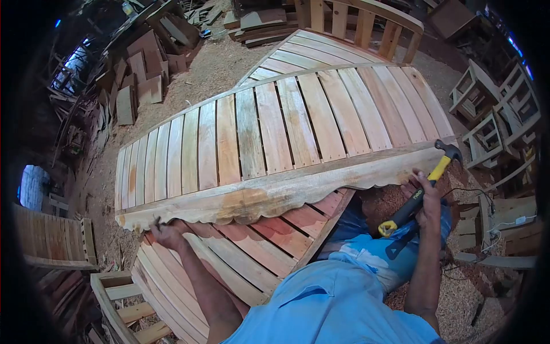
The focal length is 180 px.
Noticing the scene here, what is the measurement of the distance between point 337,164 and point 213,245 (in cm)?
46.2

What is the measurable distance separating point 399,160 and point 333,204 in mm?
245

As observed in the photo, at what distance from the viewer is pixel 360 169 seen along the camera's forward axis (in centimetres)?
44.8

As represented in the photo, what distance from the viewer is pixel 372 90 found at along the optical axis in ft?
1.605

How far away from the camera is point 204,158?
1.781 feet

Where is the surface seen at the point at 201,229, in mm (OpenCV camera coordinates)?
(-270, 182, 541)

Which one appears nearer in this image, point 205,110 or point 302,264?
point 302,264

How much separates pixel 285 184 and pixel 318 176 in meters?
0.091

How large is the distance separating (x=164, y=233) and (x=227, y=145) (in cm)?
34.3

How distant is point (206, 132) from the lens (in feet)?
1.865

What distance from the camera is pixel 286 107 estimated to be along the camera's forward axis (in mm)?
529

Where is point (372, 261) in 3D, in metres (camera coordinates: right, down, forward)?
(0.278, 0.255, 0.432)

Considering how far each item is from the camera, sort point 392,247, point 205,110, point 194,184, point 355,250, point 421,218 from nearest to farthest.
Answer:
1. point 421,218
2. point 392,247
3. point 355,250
4. point 194,184
5. point 205,110

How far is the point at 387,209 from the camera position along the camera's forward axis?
2.601ft

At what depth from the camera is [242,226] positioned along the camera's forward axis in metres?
0.520

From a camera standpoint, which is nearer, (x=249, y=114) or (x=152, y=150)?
(x=249, y=114)

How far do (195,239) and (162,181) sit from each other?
0.252 metres

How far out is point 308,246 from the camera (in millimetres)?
476

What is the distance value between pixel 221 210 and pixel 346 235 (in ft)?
1.353

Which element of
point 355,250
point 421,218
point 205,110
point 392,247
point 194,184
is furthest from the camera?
point 205,110

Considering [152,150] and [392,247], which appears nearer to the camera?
[392,247]

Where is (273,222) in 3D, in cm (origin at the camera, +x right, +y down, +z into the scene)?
(-1.9, 13.6, 50.6)

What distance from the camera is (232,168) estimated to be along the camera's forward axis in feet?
1.697
